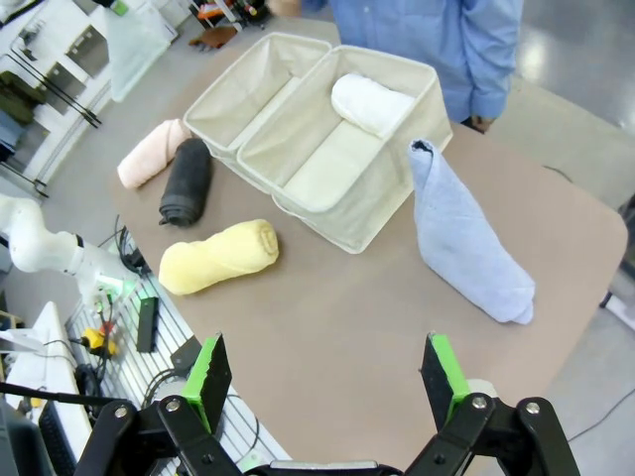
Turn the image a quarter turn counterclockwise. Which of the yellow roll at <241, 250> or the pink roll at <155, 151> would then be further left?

the pink roll

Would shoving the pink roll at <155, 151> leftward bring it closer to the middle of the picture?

no

